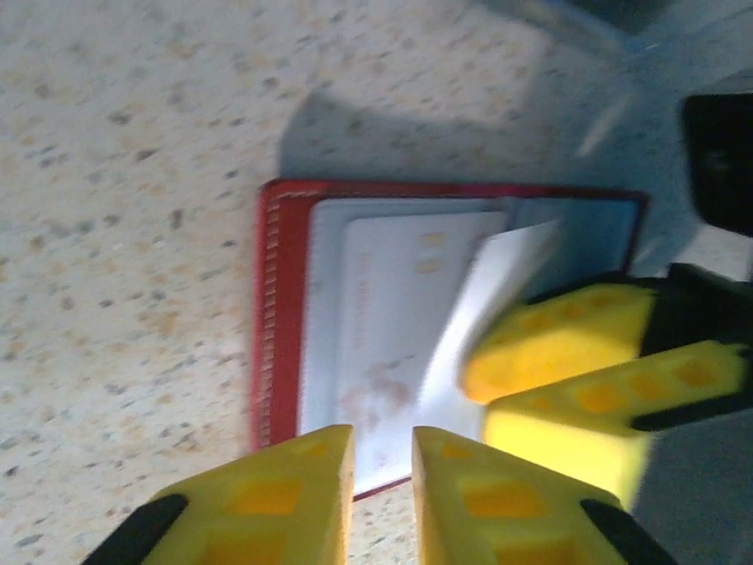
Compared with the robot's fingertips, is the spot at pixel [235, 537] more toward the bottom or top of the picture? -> Bottom.
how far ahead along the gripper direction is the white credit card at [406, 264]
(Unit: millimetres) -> 46 mm.
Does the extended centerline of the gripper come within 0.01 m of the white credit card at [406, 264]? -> No.
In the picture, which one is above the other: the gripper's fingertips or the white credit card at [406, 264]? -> The white credit card at [406, 264].
